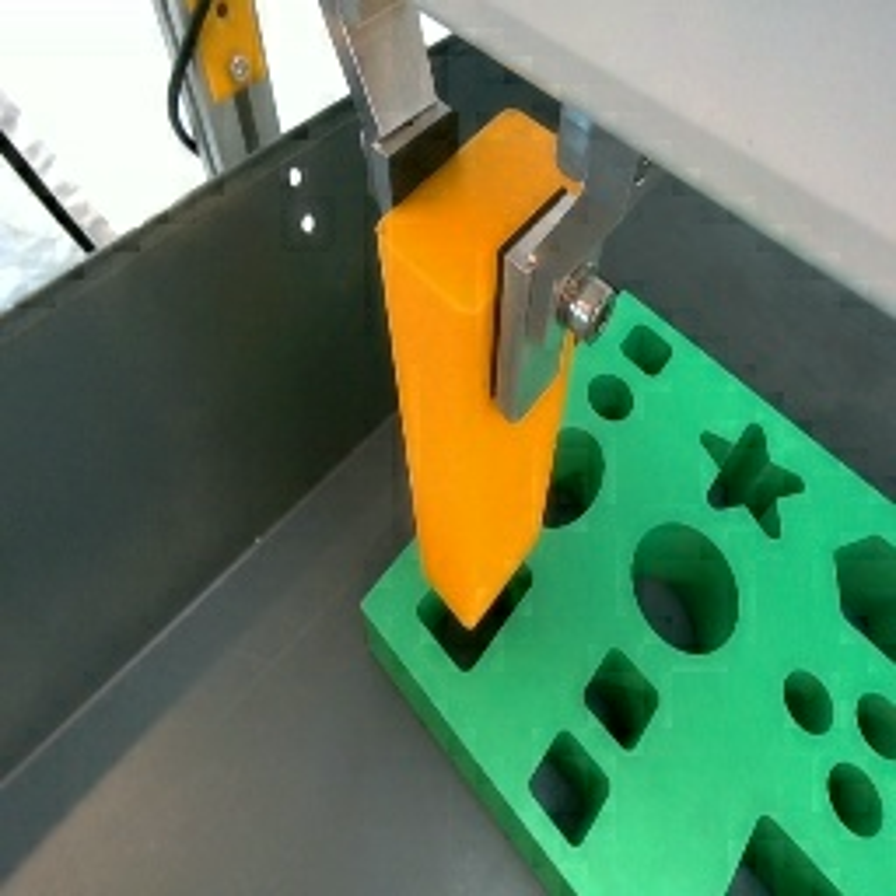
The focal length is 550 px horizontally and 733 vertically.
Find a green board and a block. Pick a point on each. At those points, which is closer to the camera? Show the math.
Green board: pixel (687, 684), depth ≈ 25.0 cm
Block: pixel (477, 477), depth ≈ 16.1 cm
Compare the depths: 16.1 < 25.0
Closer to the camera: block
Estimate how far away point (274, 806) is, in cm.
27.0
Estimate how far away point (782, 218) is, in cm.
6.9
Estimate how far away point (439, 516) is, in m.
0.184
